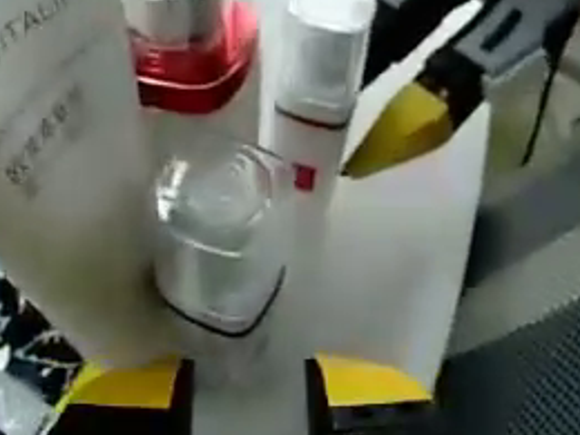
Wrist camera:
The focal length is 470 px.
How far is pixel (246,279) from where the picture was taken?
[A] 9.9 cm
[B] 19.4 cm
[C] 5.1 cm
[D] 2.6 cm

A

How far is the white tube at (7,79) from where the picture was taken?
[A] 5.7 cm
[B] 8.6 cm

A

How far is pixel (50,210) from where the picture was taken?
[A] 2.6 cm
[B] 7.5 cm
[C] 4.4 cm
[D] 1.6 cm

B

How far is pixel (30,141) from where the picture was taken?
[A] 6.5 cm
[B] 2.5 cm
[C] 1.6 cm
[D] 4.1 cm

A

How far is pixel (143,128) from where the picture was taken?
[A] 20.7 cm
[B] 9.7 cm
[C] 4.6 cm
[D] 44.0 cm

B

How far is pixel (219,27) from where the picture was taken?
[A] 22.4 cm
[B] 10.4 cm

B

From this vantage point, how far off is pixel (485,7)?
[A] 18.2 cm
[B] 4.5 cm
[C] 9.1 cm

A

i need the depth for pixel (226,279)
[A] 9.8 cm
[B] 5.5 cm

A

